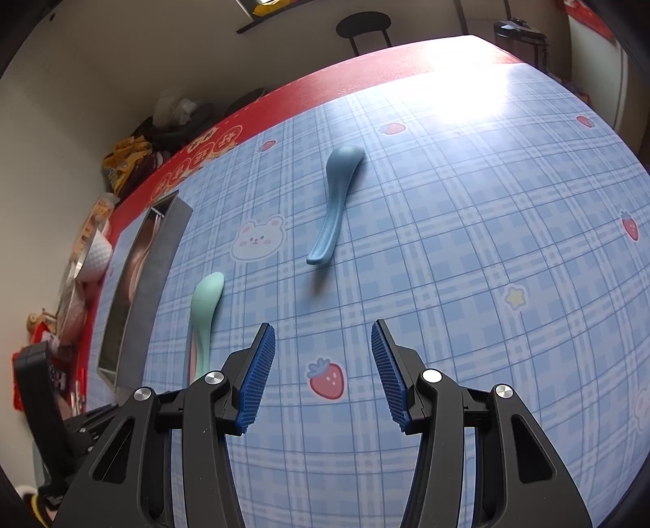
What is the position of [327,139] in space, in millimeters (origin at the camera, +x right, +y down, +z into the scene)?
(8, -156, 271)

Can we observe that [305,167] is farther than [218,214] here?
No

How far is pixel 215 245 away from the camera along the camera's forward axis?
0.27 meters

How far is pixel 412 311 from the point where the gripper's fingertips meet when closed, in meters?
0.06

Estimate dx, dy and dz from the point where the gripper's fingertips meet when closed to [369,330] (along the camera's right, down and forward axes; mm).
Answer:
(31, 3, 29)

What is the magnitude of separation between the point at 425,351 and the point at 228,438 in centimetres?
16.7

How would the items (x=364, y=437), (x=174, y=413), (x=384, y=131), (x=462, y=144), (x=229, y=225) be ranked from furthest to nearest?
(x=229, y=225) → (x=384, y=131) → (x=462, y=144) → (x=364, y=437) → (x=174, y=413)

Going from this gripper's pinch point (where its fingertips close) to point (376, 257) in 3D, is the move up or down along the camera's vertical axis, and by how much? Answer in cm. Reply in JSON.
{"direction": "up", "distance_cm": 4.5}

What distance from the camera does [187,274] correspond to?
10.75 inches

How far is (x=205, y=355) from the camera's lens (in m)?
0.20

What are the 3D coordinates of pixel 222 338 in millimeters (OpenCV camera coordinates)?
(-87, 62, 207)

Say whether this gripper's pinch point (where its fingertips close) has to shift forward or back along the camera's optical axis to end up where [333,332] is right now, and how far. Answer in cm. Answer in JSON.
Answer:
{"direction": "forward", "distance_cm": 3.9}

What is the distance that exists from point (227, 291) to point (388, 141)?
0.22 m

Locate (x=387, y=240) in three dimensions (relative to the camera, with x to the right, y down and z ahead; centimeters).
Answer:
(4.9, -2.2, 18.1)

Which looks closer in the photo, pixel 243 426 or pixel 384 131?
pixel 243 426

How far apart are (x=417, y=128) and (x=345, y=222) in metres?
0.14

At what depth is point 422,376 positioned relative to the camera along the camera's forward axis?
0.07m

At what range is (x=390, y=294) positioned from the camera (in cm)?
16.3

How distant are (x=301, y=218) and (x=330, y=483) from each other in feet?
0.71

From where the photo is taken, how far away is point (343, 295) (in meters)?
0.18

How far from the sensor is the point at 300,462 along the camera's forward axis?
0.13 m

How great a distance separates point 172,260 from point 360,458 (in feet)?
1.04

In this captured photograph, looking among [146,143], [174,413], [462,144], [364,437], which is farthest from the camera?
[146,143]

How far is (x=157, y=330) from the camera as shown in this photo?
0.846 feet

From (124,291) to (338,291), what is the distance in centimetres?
32.8

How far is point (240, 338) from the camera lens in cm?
19.9
